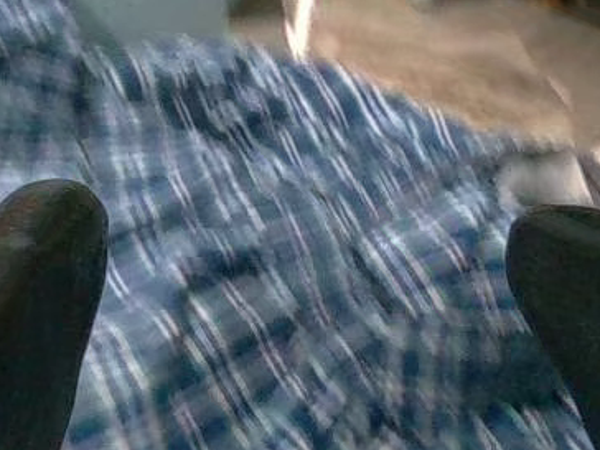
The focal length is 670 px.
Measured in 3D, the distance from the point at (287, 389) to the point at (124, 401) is five centimetres.
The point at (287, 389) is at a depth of twenty-two centimetres.
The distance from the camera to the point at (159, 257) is twenty-five centimetres.
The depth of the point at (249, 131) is thirty-seven centimetres.
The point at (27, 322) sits seven centimetres from the camera.
